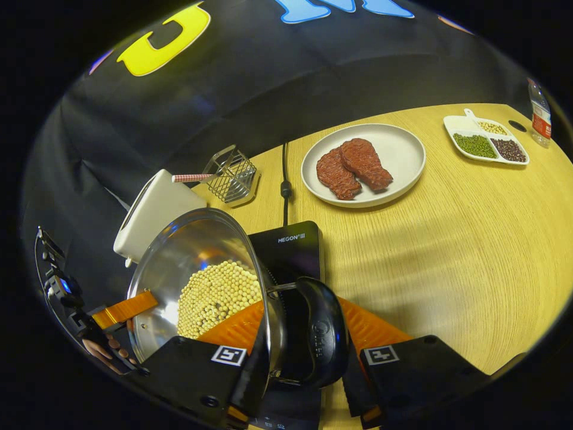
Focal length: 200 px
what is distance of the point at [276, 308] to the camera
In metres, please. 0.104 meters
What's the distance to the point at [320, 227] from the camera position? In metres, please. 0.271 meters
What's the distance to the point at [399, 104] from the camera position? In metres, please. 0.342 meters
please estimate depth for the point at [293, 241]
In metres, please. 0.213 meters
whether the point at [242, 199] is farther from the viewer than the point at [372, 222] yes
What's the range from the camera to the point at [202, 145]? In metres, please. 0.501 meters
